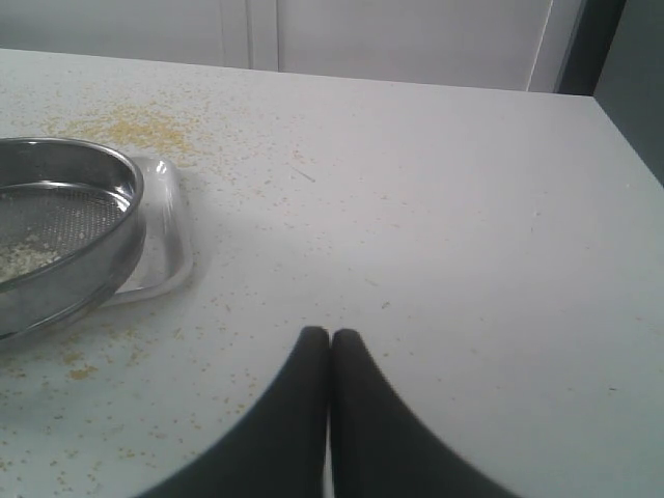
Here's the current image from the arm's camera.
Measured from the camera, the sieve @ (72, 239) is 39cm away.
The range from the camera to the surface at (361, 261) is 39cm.
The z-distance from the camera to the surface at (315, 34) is 99cm.
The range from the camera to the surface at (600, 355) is 33cm.
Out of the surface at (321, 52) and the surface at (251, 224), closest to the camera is the surface at (251, 224).
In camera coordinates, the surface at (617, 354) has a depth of 33cm.
